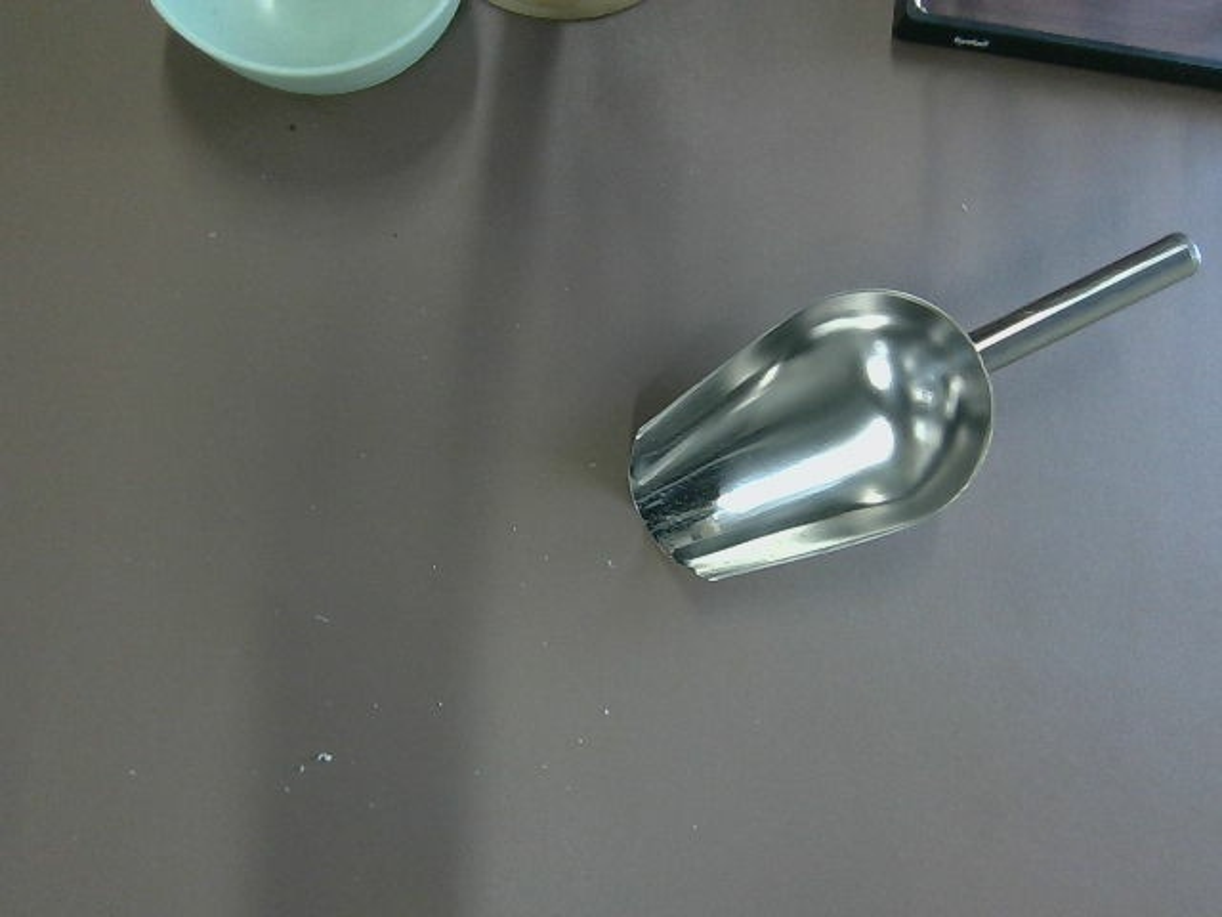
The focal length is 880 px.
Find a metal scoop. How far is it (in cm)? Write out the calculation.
Location: (837, 430)
Edges: (861, 293), (975, 472)
Apparent size = √((975 - 861)² + (472 - 293)²) = 212 px
Physical size ≈ 8.5 cm
Distance = focal length · physical size / apparent size = 880 · 8.5 / 212 = 35.3 cm
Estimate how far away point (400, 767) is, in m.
0.37
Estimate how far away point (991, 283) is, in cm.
39.4
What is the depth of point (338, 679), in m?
0.37
